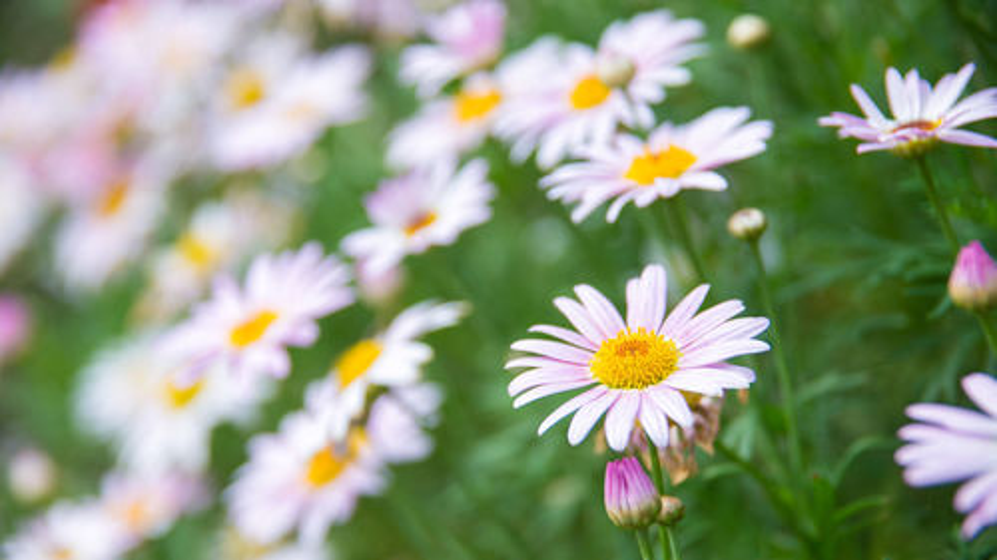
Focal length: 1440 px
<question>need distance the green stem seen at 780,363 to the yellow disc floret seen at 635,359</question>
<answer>Measured point to point, the green stem seen at 780,363 and the yellow disc floret seen at 635,359 are 44 millimeters apart.</answer>
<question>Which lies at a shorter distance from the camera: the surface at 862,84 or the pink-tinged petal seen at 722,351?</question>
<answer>The surface at 862,84 and the pink-tinged petal seen at 722,351 differ in depth, and the closer of them is the pink-tinged petal seen at 722,351.</answer>
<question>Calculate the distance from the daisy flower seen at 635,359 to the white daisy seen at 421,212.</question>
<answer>The distance separating the daisy flower seen at 635,359 and the white daisy seen at 421,212 is roughly 136 millimeters.</answer>
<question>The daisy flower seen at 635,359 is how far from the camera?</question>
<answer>The camera is separated from the daisy flower seen at 635,359 by 267 millimeters.</answer>
